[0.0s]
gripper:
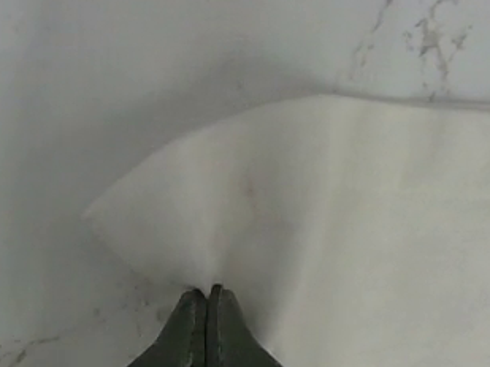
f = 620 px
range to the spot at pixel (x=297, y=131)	172 mm
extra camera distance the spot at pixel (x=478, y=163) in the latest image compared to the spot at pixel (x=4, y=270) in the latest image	48 mm
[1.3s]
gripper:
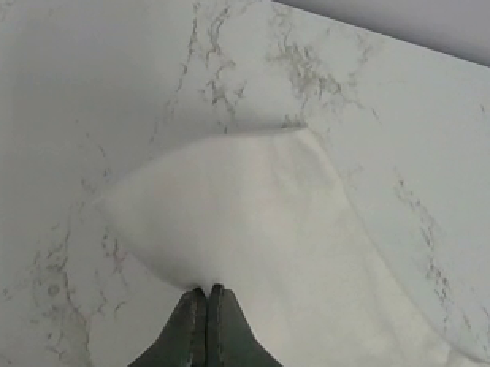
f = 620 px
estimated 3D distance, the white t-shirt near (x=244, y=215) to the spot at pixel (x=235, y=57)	71 mm
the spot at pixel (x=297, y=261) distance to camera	289 mm
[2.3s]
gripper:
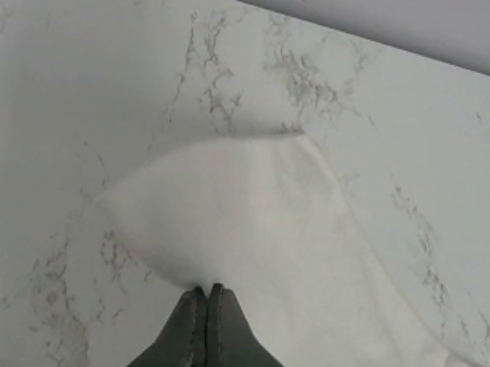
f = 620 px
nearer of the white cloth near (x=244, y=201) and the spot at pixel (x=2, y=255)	the spot at pixel (x=2, y=255)
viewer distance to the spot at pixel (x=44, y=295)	241 mm
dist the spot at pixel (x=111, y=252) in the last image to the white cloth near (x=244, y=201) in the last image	65 mm
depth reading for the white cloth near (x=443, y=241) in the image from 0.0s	195 mm
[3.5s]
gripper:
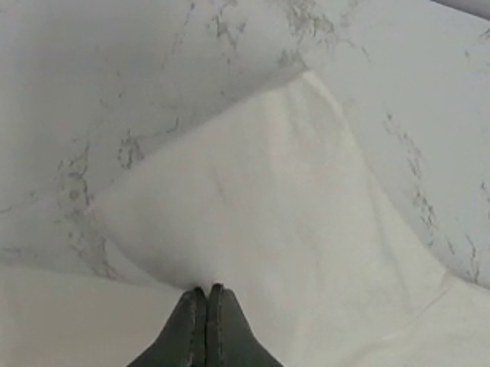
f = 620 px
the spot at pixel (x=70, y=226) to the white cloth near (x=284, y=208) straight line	100 mm
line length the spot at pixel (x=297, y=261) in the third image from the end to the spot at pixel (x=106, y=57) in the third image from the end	124 mm
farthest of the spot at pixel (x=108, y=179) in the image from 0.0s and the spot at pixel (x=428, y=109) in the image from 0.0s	the spot at pixel (x=428, y=109) in the image from 0.0s
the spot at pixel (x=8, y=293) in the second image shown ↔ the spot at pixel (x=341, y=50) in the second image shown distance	189 mm
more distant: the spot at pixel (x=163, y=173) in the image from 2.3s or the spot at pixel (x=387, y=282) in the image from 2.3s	the spot at pixel (x=387, y=282) in the image from 2.3s
